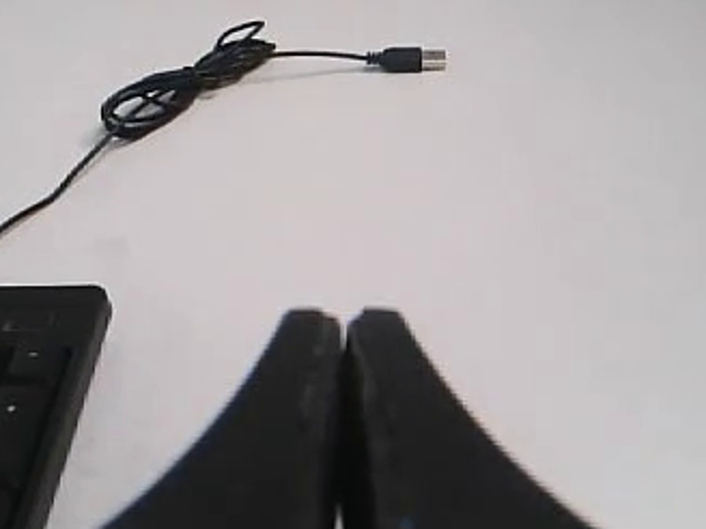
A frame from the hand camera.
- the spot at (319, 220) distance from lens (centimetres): 45
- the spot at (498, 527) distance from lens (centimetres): 7
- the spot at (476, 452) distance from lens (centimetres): 9
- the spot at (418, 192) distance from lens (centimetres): 46
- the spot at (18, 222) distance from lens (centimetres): 45
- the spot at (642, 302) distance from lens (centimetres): 40
